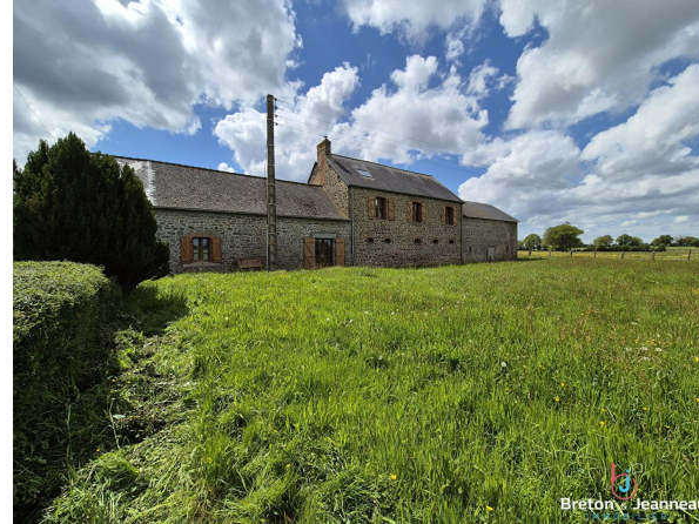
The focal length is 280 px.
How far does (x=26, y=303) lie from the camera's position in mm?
2342

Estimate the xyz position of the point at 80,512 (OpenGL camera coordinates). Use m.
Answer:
(-1.49, -1.39, -1.62)

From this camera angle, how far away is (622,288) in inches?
295

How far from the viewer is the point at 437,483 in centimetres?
155

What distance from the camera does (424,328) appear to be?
407 cm

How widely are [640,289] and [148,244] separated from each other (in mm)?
12736

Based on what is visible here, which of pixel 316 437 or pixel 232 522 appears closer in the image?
pixel 232 522

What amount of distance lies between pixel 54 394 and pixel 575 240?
6895 centimetres

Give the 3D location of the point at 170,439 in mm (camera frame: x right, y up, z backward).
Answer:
(-1333, -1336, -2150)

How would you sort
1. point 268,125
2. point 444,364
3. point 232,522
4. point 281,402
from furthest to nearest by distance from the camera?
point 268,125
point 444,364
point 281,402
point 232,522

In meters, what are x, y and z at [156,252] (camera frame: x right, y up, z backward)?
(-4.59, 0.24, -6.87)

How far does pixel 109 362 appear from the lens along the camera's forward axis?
10.5 feet

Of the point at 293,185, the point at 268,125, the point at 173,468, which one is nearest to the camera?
the point at 173,468

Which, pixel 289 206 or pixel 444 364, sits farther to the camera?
pixel 289 206

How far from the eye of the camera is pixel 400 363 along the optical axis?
3.11 m

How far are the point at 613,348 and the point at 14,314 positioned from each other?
577cm

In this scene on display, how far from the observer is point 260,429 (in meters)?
2.07

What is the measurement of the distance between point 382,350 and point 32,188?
736cm

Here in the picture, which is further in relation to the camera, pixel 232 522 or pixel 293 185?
pixel 293 185

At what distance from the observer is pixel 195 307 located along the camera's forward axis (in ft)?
17.7

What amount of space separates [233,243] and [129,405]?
12.7 meters

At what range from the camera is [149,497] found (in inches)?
66.5

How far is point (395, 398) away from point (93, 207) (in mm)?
6878
